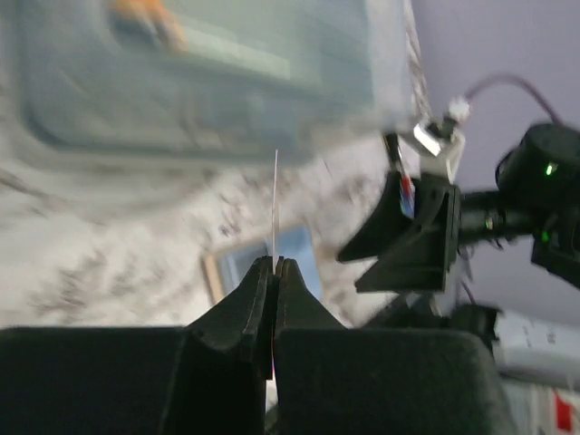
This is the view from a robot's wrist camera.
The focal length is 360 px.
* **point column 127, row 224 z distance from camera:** 308 mm.
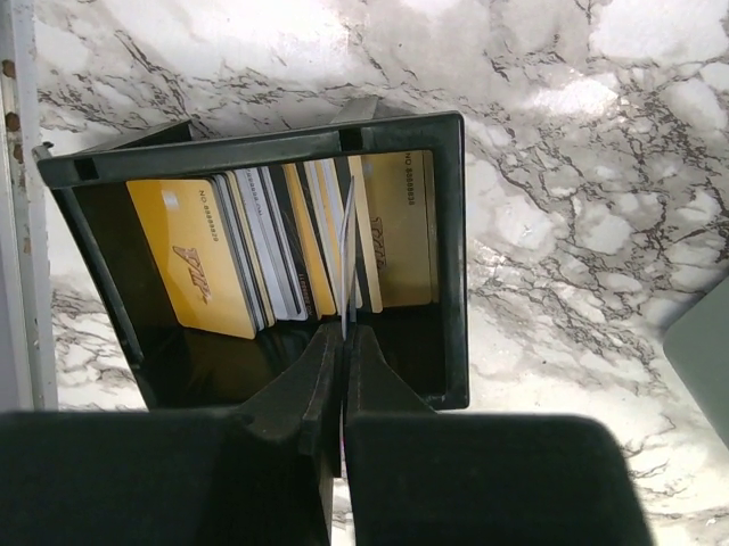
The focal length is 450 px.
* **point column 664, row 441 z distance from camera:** 298 mm.
